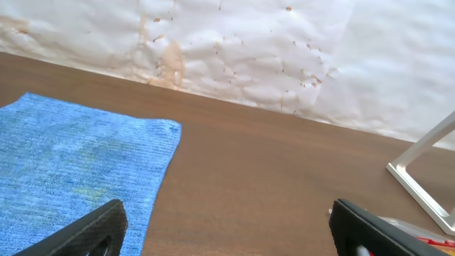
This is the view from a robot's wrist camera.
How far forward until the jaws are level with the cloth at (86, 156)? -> Around 0.192 metres
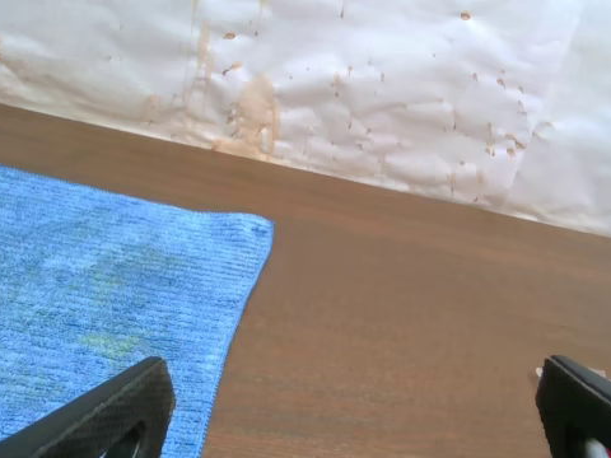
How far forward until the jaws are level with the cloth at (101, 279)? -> Around 0.191 metres
